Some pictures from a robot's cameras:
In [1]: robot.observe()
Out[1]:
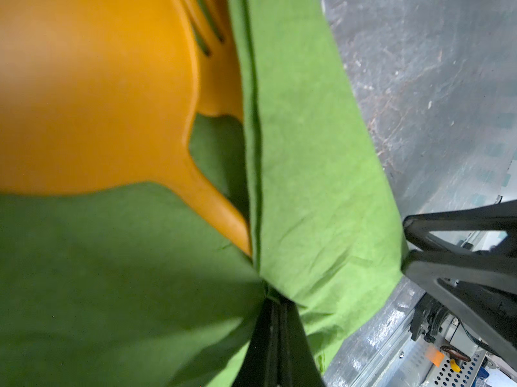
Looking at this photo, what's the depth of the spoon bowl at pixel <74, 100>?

About 4.5 cm

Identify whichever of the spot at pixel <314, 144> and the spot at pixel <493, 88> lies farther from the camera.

The spot at pixel <493, 88>

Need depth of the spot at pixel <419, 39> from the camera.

About 9.7 cm

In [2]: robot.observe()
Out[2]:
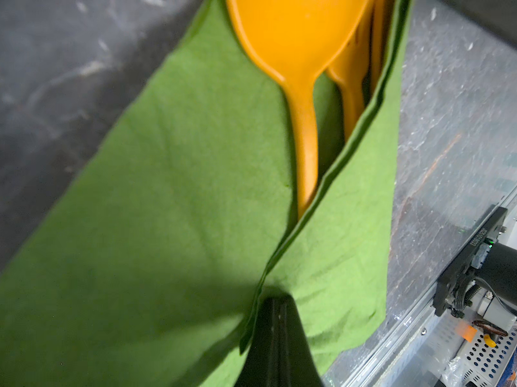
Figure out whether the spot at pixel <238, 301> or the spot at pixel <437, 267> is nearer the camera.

The spot at pixel <238, 301>

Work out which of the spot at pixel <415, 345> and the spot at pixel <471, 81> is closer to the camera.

The spot at pixel <471, 81>

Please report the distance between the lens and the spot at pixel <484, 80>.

About 14.1 cm

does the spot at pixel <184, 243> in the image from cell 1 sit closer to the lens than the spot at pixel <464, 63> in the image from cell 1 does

Yep

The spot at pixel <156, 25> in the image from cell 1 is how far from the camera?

About 4.5 cm

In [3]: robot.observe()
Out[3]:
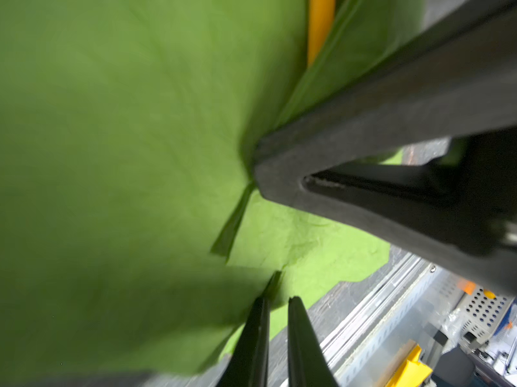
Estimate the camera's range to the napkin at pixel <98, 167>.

About 4.9 cm

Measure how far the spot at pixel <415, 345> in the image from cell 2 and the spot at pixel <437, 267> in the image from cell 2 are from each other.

About 11.6 cm

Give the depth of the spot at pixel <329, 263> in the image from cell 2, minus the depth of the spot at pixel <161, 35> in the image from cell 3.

4.7 cm

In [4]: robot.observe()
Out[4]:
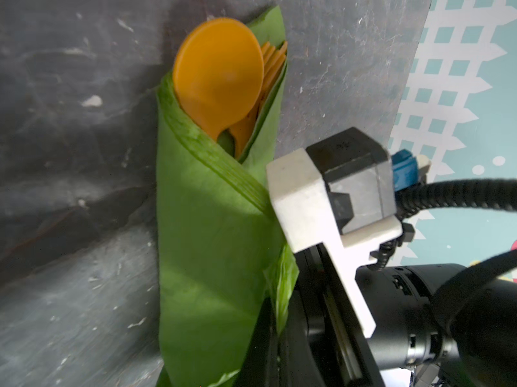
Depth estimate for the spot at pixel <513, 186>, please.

About 6.0 cm

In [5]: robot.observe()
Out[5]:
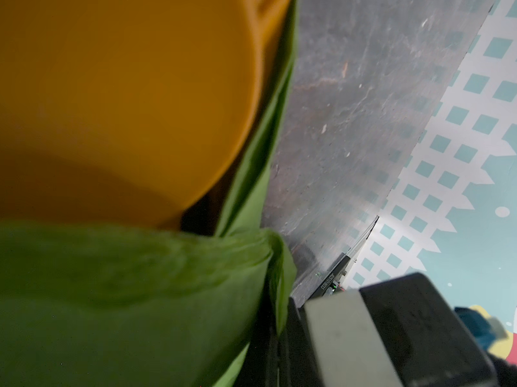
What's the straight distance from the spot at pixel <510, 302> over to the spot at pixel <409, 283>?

About 62.3 cm

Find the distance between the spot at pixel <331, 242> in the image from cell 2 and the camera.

About 8.8 cm

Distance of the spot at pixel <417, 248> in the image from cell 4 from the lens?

About 57.6 cm

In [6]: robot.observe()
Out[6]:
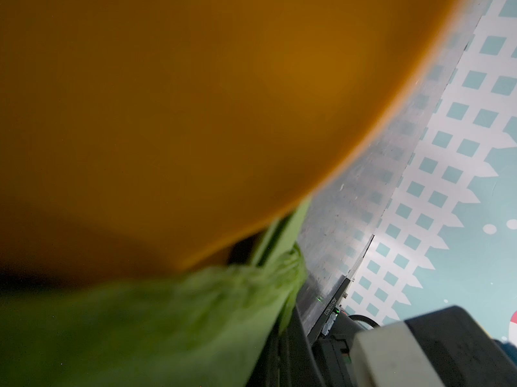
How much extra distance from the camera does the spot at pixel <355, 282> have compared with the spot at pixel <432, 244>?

About 15.0 cm

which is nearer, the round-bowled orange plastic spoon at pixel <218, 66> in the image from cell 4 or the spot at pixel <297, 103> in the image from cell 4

The round-bowled orange plastic spoon at pixel <218, 66> in the image from cell 4

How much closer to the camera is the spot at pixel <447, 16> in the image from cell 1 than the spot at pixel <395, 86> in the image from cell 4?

28.9 cm

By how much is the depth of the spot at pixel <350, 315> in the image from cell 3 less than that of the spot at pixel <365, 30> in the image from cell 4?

4.6 cm

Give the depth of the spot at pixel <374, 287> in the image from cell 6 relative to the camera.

About 61.2 cm

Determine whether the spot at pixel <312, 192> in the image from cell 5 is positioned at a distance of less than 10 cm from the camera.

Nope

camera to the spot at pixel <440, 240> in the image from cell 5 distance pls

About 48.3 cm

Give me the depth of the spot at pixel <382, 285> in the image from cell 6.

About 59.5 cm

